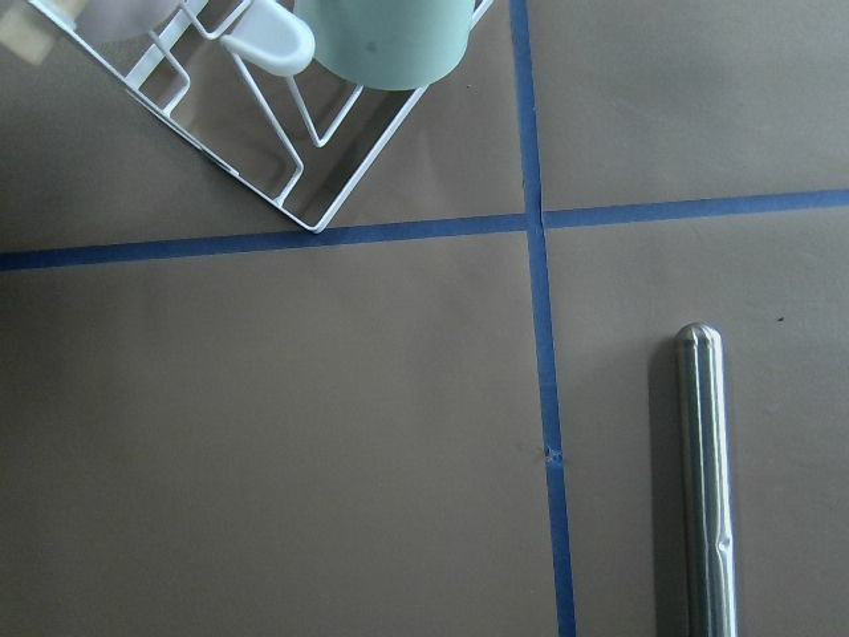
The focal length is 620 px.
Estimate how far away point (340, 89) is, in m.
0.344
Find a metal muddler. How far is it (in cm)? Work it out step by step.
Location: (699, 377)
Endpoints: (685, 481), (729, 479)
Span in pixels = √((729 − 685)² + (481 − 479)²) = 44 px
Physical span ≈ 2.3 cm
Distance from the camera = focal length × physical span ÷ span in pixels = 620 × 2.3 ÷ 44 = 32.4 cm
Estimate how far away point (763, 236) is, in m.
0.351
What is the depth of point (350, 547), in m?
0.345
